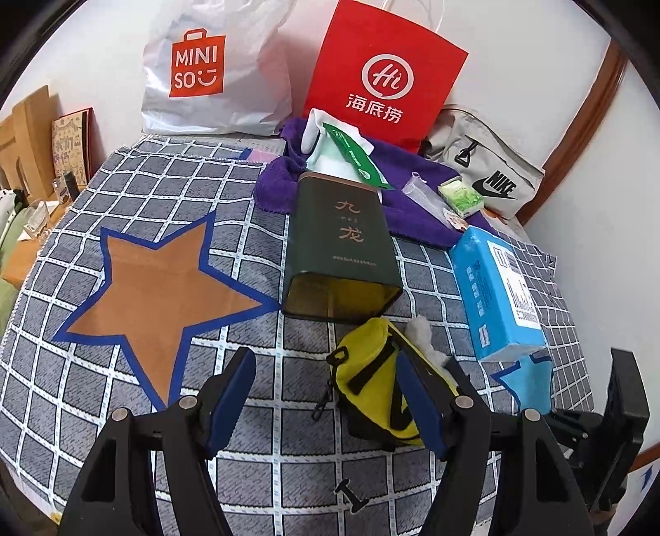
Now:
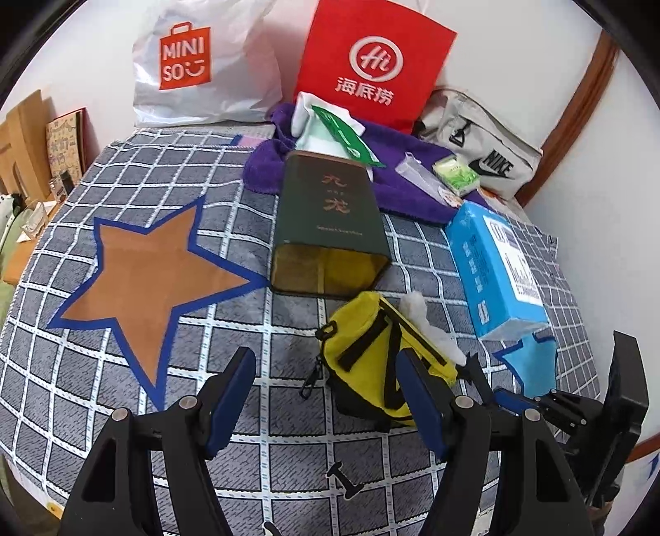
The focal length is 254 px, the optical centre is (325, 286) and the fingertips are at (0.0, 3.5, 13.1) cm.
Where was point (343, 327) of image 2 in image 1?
[354, 353]
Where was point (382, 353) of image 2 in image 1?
[389, 377]
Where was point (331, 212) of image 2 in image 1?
[346, 241]
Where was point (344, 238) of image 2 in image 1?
[359, 269]
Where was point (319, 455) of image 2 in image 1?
[328, 473]
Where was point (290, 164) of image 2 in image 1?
[304, 187]
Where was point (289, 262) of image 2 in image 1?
[303, 287]
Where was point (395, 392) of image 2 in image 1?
[401, 414]
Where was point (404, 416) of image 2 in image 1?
[409, 437]
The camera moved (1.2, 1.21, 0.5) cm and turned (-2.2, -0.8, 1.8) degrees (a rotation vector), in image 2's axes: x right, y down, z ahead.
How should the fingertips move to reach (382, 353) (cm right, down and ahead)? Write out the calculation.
In image 1: (389, 377)
Lens distortion: too large to triangulate
Depth by eye ≈ 17.7 cm
Right of the camera ≈ 4.1 cm
Down from the camera ≈ 4.9 cm
From the fingertips = (right, down, depth) − fingertips = (4.1, 4.9, 17.7) − (0.0, 3.5, 13.1) = (4.1, 1.4, 4.6) cm
Between the fingers? no
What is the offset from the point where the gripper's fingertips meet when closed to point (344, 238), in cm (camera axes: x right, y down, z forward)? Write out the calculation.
In image 1: (359, 269)
Lens distortion: small
Without the rotation = (359, 269) rotated by (2.2, 0.8, -1.8) degrees = (362, 258)
Shift in y = 258 − 238 = 20 px
Pixels from centre = 258 − 286 = -28 px
Depth = (focal length × move down − pixels from centre × move ahead) / shift = (254 × 1.21 − (-28) × 0.5) / 20 = (307.34 − (-14)) / 20 = 321.34 / 20 = 16.1 cm
Right of the camera = (x − centre x) × depth / focal length = (344 − 325) × 16.1 / 254 = 1.2 cm
Down from the camera = (y − centre y) × depth / focal length = (238 − 286) × 16.1 / 254 = -3.0 cm
From the fingertips = (right, down, depth) − fingertips = (1.2, -3.0, 16.1) − (0.0, 3.5, 13.1) = (1.2, -6.5, 3.0) cm
Between the fingers? no
